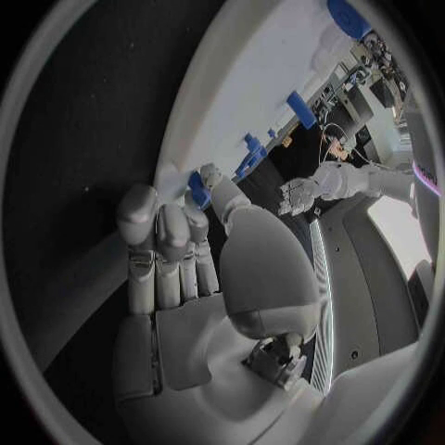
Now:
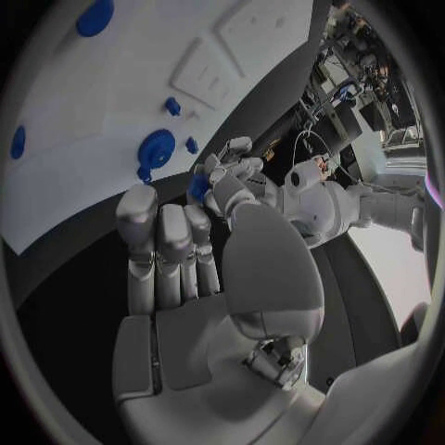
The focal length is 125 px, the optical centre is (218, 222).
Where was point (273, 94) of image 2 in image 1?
hidden
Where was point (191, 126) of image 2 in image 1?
[265, 142]
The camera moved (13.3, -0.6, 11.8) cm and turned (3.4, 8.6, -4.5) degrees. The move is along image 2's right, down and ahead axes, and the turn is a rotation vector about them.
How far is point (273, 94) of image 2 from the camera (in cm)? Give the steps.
Same point in image 1: hidden, so can't triangulate
Depth by eye ≈ 25.0 cm
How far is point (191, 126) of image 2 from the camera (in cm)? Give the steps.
Same point in image 1: (265, 142)
Lens distortion: too large to triangulate
Depth by eye ≈ 18.6 cm
